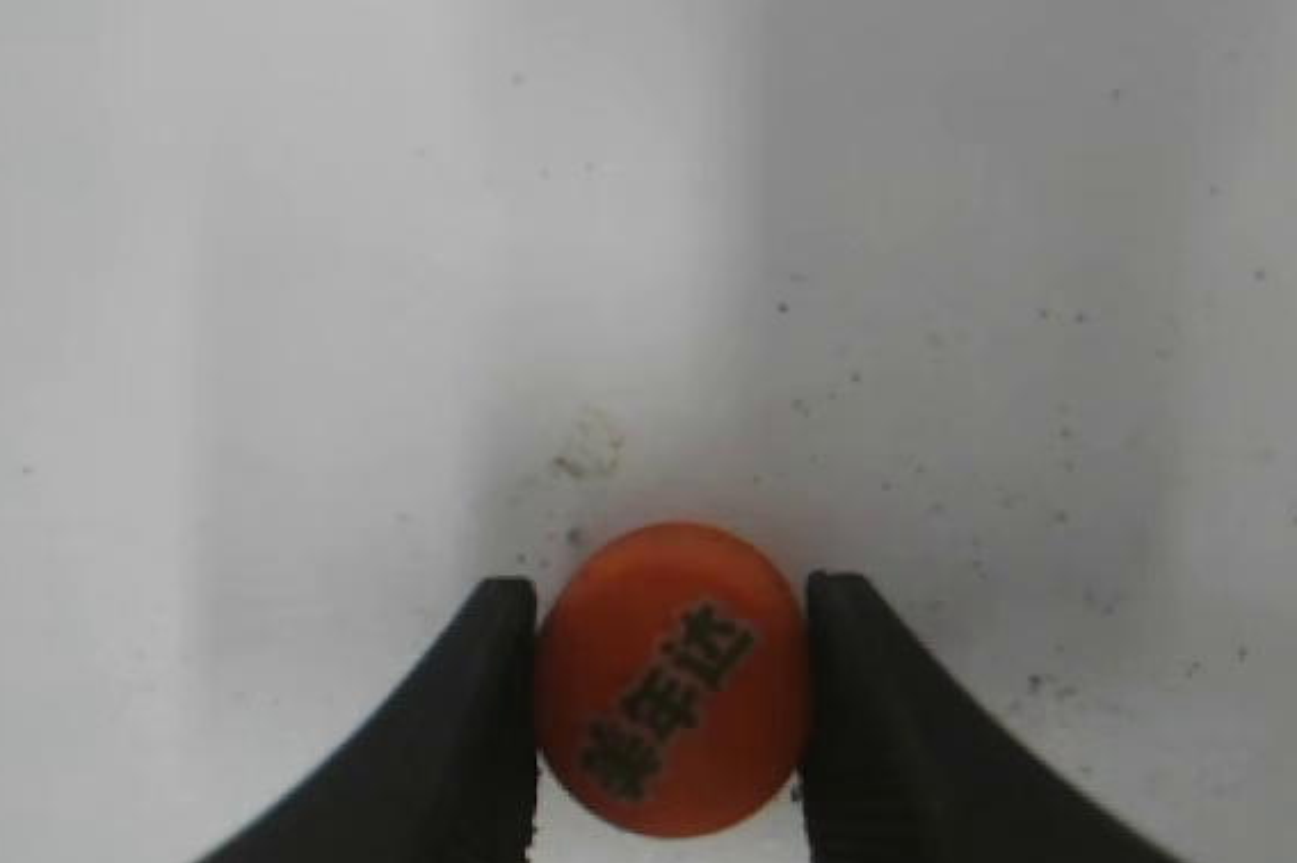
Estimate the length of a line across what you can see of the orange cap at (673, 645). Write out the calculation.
True size ~ 3.0 cm
Endpoints: (673, 523), (673, 836)
Size in pixels = 836 - 523 = 313 px
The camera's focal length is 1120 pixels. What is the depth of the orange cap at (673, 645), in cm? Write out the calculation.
Depth = focal length * true size / size in pixels = 1120 * 3.0 / 313 = 10.7 cm
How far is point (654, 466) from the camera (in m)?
0.117
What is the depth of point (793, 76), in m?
0.111
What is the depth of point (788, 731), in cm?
10.8
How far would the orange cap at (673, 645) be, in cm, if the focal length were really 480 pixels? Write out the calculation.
Depth = focal length * true size / size in pixels = 480 * 3.0 / 313 = 4.6 cm
